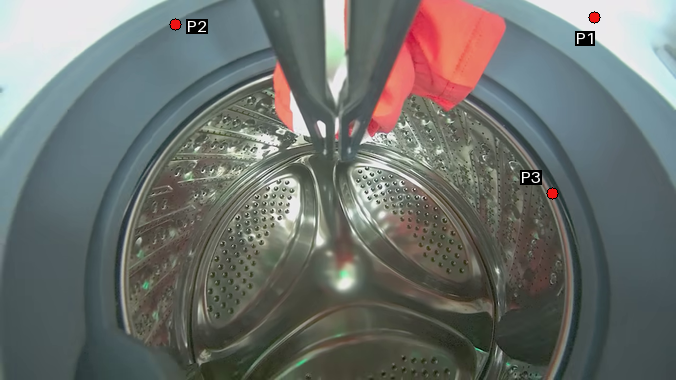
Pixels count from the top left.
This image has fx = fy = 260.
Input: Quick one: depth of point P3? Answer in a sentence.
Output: From the look of it, point P3 is 17.8 cm from the camera.
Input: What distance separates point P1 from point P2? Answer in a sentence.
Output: From point P1 to point P2 it is 26.4 cm.
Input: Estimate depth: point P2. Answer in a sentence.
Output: The estimated depth of point P2 from the camera is 15.8 cm.
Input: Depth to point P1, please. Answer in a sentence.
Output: The estimated depth of point P1 from the camera is 15.1 cm.
